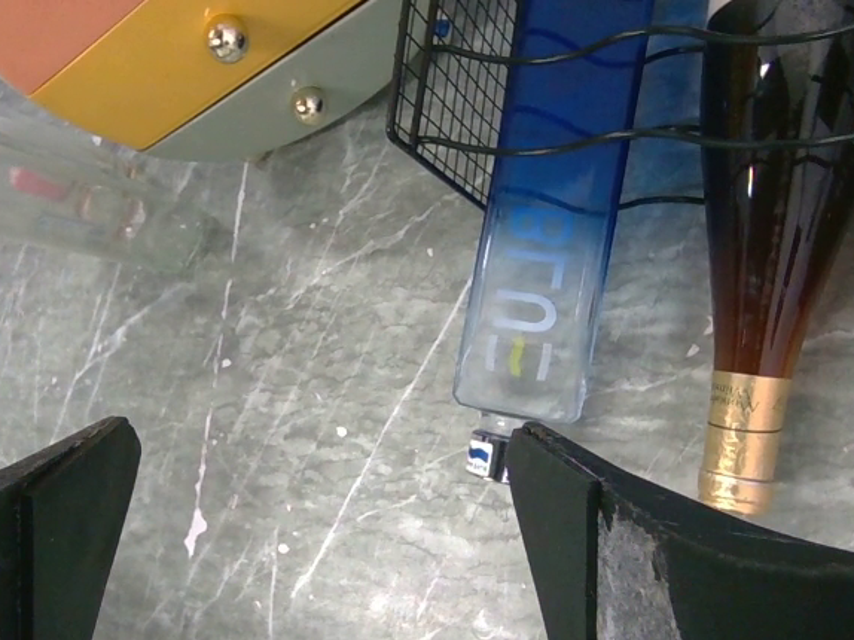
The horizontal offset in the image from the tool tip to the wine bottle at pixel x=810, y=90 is 19.1 centimetres right.
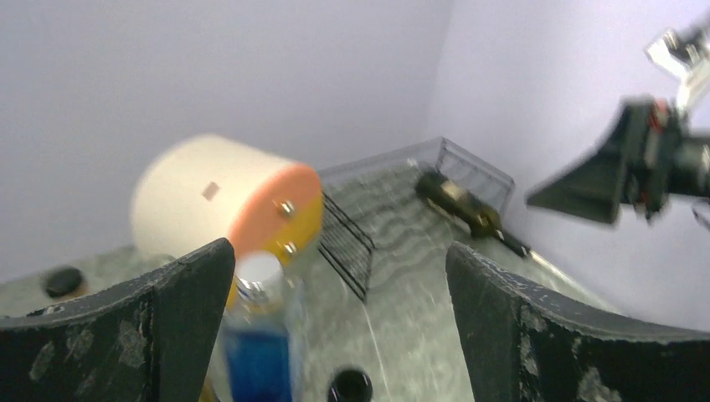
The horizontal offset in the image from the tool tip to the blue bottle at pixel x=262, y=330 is 6.2 centimetres left.
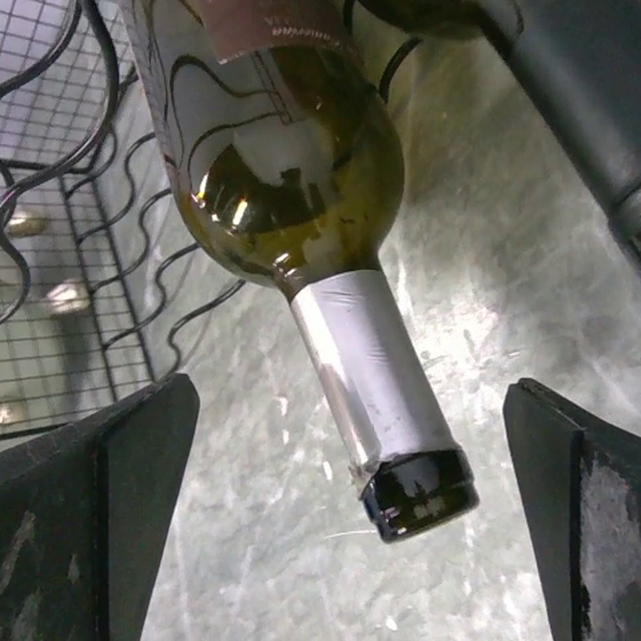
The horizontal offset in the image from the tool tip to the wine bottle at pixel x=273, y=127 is 2.2 centimetres left.
